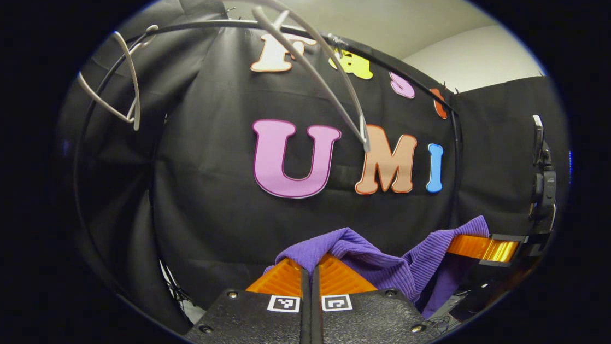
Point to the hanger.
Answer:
[135,92]

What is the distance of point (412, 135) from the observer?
2.250ft

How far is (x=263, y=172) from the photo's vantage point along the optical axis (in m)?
0.541

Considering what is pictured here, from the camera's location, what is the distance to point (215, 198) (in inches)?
18.92

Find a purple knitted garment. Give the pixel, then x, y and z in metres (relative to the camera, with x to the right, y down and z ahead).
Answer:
(368,256), at (0.054, 0.083, 0.129)

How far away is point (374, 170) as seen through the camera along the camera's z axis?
2.017 ft

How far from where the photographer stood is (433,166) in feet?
2.321

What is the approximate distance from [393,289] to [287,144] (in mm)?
545

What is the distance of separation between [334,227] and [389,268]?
482mm

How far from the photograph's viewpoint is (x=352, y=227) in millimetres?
606

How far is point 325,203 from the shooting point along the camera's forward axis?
1.928 feet

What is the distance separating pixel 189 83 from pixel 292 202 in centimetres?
59.9

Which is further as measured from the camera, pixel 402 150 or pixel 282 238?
pixel 402 150

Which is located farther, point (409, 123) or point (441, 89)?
point (441, 89)

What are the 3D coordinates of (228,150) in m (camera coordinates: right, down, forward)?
(-0.242, -0.076, 0.505)

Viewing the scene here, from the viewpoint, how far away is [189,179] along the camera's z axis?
17.78 inches

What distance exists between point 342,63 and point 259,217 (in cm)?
78.8

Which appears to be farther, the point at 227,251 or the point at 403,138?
the point at 403,138

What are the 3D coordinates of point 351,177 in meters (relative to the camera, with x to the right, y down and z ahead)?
(0.164, 0.023, 0.606)
